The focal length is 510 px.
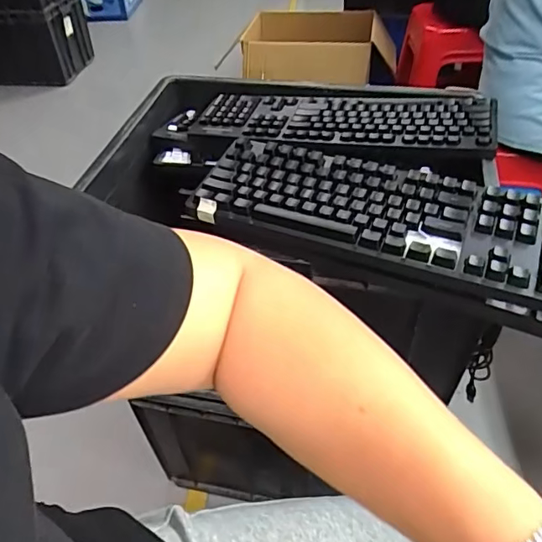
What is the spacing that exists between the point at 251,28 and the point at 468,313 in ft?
6.557

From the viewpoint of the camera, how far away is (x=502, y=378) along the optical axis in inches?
30.13

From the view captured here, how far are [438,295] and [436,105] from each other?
0.358 meters

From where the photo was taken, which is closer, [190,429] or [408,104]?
[408,104]

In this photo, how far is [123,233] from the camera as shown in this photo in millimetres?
234

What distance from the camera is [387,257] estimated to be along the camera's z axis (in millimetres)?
491

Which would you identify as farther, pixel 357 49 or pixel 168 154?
pixel 357 49

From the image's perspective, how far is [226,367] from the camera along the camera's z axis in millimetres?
268

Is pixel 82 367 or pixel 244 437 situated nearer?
pixel 82 367

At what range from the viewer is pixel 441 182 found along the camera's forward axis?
0.539 metres

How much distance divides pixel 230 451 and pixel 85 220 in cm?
88.3

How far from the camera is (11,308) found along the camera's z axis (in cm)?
17.9

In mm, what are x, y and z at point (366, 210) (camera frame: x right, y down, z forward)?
(98, -63, 522)

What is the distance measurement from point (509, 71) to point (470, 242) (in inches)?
26.67

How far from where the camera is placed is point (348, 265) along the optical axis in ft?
1.734

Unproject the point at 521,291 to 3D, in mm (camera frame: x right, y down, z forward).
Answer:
(224, 18, 454)

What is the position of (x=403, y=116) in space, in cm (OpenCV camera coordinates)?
(19.4, -22.6, 73.9)

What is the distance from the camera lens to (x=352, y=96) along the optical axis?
0.801 metres

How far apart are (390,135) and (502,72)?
47.4 centimetres

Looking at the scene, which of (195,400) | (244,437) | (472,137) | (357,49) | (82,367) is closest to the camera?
(82,367)

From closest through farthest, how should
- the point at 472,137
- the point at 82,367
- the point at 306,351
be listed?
the point at 82,367 < the point at 306,351 < the point at 472,137

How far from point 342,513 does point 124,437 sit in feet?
1.993

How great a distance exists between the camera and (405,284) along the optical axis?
20.50 inches
